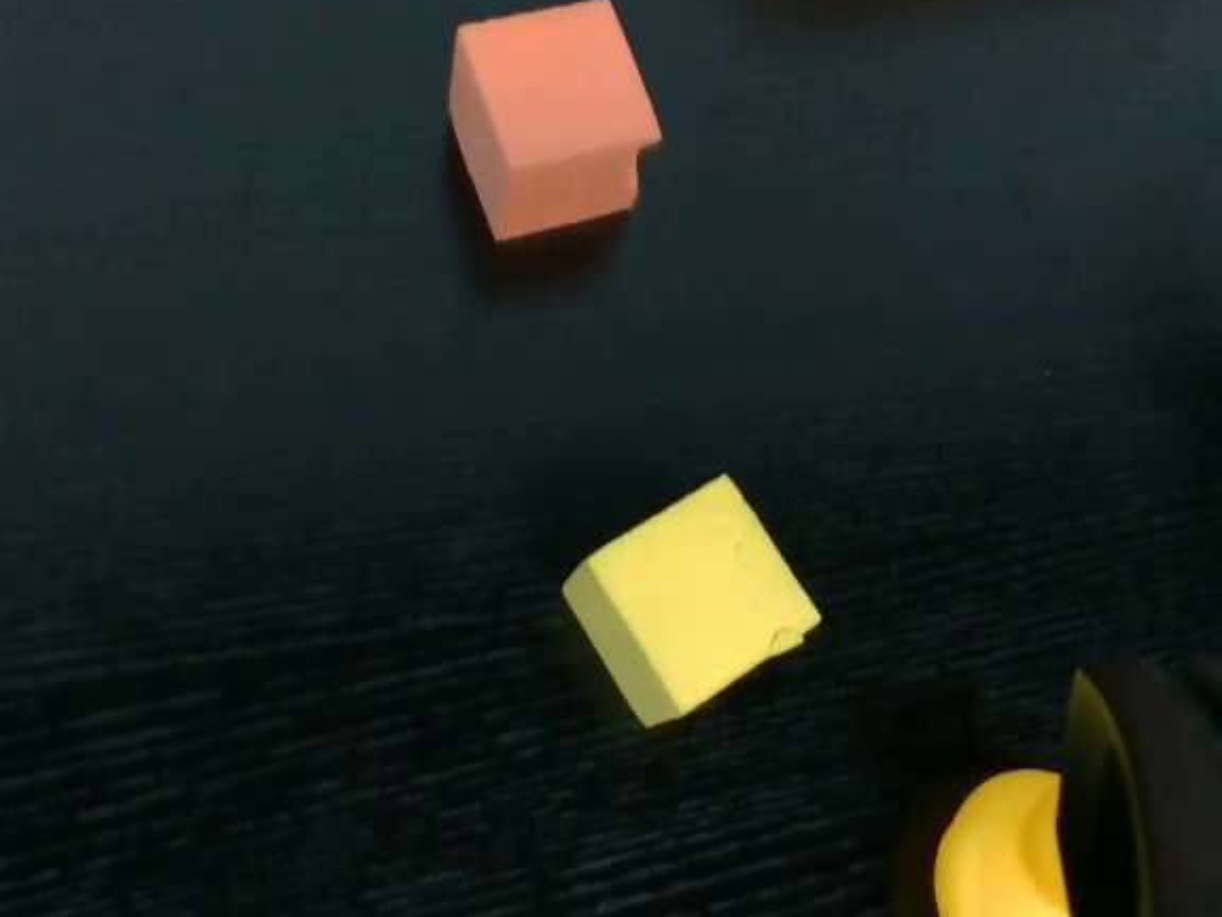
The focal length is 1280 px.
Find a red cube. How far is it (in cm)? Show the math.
Position in the image: (554, 115)
Edges: (528, 12), (579, 221)
Apparent size = sqrt((579 - 528)^2 + (221 - 12)^2) = 215 px
True size ≈ 5.0 cm
Depth = focal length * true size / apparent size = 1280 * 5.0 / 215 = 29.8 cm
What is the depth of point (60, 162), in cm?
29.8
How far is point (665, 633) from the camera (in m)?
0.255
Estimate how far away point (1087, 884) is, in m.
0.106
